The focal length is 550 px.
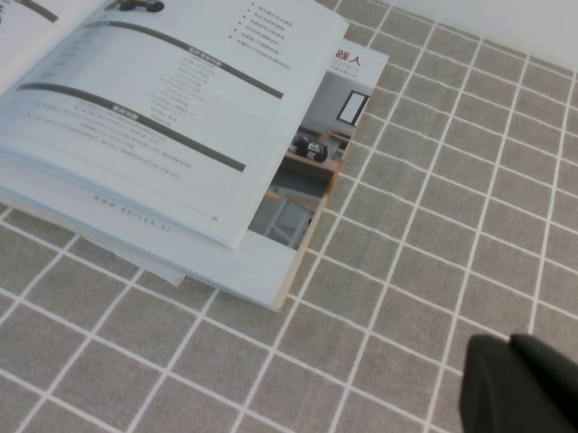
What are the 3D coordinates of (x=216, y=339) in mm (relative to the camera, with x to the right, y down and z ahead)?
(-42, 67, 328)

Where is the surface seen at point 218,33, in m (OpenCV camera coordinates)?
(-0.057, -0.162, 0.457)

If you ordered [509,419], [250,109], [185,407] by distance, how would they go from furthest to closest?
[250,109]
[185,407]
[509,419]

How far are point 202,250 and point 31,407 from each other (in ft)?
0.423

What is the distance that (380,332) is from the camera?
0.349 m

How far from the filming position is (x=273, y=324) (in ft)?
1.116

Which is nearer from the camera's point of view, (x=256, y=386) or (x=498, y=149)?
(x=256, y=386)

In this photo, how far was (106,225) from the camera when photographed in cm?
34.9

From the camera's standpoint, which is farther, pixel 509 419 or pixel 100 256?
pixel 100 256

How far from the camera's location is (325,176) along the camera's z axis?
1.338 ft

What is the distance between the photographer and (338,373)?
0.328 meters

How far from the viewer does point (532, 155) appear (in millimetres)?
470

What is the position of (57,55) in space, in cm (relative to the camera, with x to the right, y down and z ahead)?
(-17.6, -13.2, 42.2)

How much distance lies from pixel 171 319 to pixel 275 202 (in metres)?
0.109

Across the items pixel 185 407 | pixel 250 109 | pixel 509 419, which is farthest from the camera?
pixel 250 109

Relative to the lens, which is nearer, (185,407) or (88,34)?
(185,407)

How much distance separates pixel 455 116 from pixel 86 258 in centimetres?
32.8

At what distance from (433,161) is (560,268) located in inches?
4.86

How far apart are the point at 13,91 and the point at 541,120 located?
43.7cm

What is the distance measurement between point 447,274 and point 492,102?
0.205 m

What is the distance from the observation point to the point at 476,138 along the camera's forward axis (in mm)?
472

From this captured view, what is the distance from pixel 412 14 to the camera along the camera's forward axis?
56.4 centimetres

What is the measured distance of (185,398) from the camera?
1.004 feet
